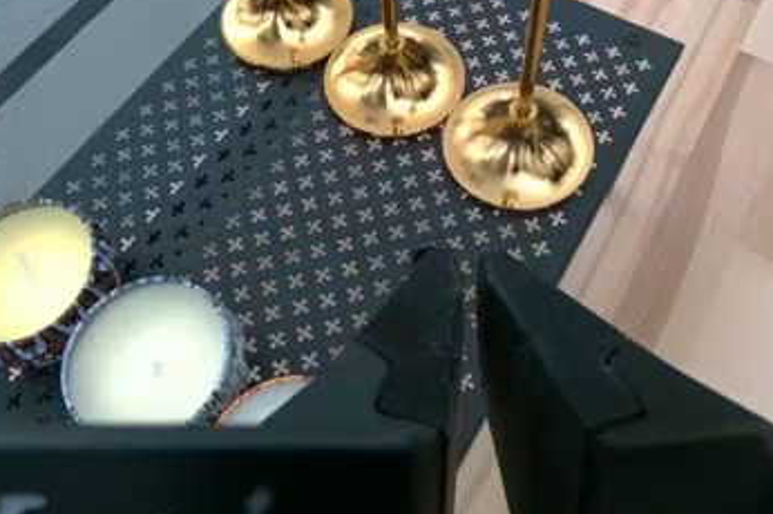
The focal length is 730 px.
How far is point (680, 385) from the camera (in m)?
0.07
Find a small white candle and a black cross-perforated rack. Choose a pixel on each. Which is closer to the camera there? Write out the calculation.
Small white candle: pixel (155, 367), depth ≈ 24.7 cm
Black cross-perforated rack: pixel (249, 200), depth ≈ 32.0 cm
Compare the depths: 24.7 < 32.0
Closer: small white candle
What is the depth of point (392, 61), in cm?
33.8
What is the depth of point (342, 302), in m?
0.29
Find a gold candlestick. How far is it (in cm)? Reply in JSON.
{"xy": [517, 132], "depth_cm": 31.6}
